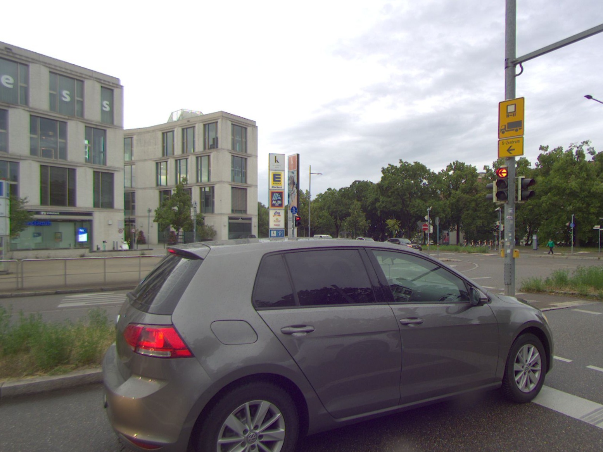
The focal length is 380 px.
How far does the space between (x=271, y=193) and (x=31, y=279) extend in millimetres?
26713

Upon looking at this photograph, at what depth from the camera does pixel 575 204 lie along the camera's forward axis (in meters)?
44.8

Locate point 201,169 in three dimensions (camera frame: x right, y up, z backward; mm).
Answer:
(-15844, 8556, -61908)

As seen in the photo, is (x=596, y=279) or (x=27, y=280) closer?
(x=596, y=279)

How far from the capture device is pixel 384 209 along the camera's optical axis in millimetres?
73549

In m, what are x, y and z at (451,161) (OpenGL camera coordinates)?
(28.66, 11.83, -71.54)

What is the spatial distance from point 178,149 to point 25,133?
69.2 ft

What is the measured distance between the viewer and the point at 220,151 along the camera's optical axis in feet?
160

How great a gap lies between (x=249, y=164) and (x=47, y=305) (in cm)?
4446

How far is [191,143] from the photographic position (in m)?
52.2

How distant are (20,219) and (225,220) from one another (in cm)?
2597

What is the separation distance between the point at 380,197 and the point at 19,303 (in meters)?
54.6

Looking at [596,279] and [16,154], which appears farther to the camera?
[16,154]

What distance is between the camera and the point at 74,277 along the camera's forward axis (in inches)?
572

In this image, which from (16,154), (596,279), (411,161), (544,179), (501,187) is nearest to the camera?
(596,279)

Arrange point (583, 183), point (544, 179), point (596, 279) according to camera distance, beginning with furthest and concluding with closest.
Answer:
1. point (544, 179)
2. point (583, 183)
3. point (596, 279)

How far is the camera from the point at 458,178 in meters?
68.1

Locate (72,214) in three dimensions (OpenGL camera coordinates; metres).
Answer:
(-20.67, 0.97, -35.92)

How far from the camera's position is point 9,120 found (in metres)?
32.5

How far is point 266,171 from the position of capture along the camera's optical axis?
39.3m

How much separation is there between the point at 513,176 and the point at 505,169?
2645 mm

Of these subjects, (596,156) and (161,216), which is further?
(596,156)

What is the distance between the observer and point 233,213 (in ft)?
165
